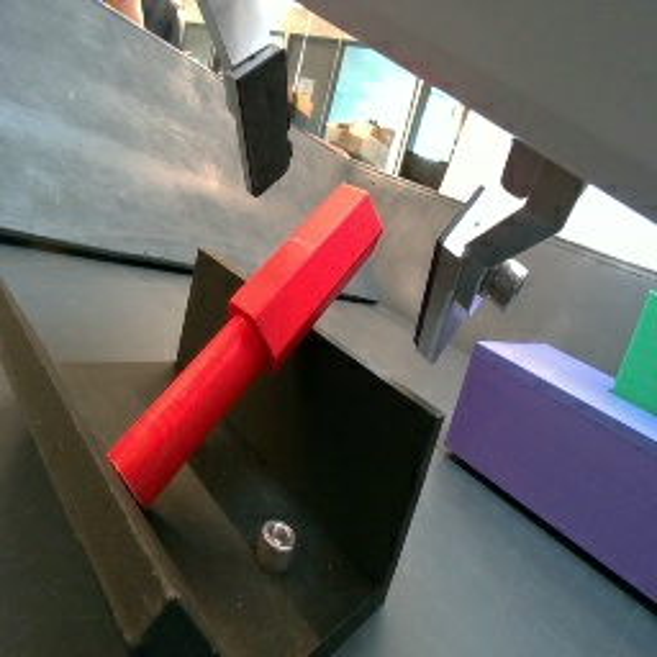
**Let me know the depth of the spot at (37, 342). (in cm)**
About 9.2 centimetres

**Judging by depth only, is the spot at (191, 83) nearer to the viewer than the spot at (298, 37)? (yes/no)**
Yes

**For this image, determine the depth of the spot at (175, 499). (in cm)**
About 11.4 centimetres

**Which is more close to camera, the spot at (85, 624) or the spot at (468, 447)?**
The spot at (85, 624)

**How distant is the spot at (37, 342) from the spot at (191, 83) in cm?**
About 39.6 centimetres

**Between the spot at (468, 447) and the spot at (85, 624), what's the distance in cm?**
About 19.3 centimetres

